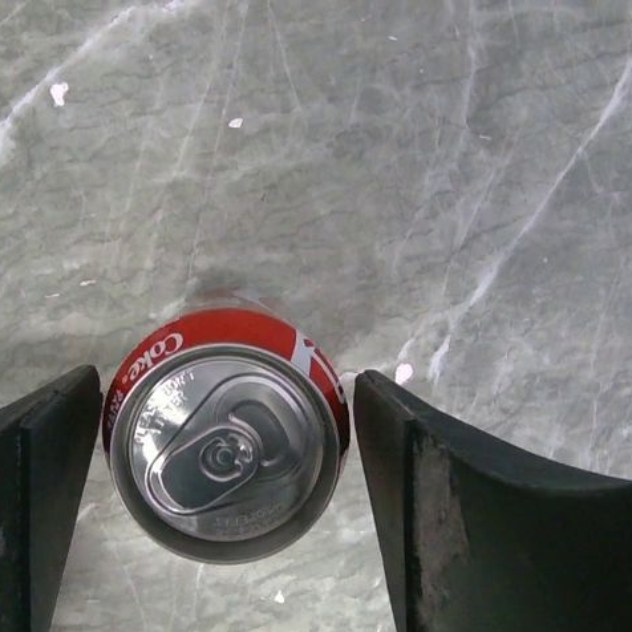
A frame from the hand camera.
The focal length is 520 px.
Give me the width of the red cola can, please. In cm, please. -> About 6.0 cm.
